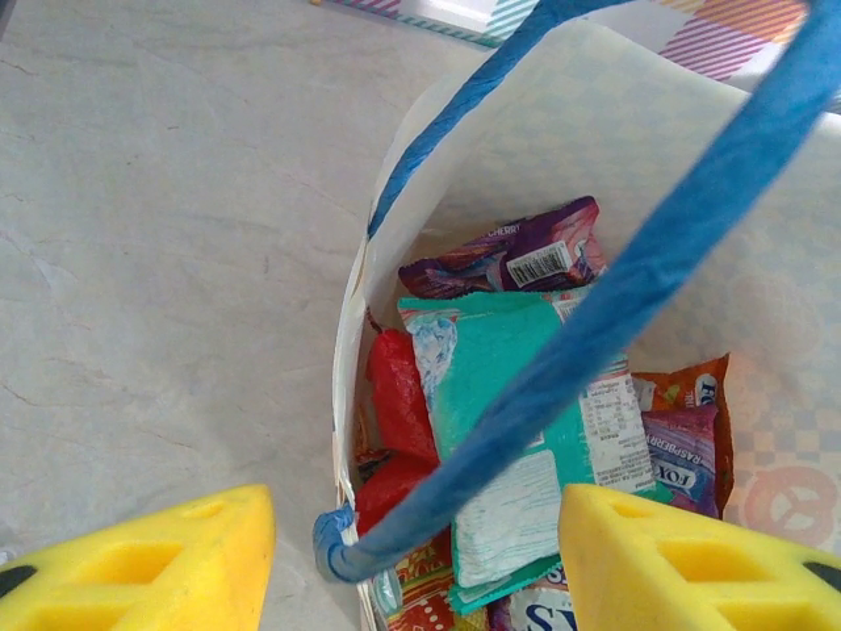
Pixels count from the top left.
Q1. Would rotating the camera to the right push the red-orange packet seen at (693, 387) further from the centre of view?
A1. no

Q2. Which side of the teal packet seen at (475, 341) is the red-orange packet seen at (693, 387) on, right or left?
A2. right

Q3. If the photo is revealed on screen with a downward wipe, which of the purple packet seen at (542, 253) or the red-orange packet seen at (693, 387) shows up first?
A3. the purple packet

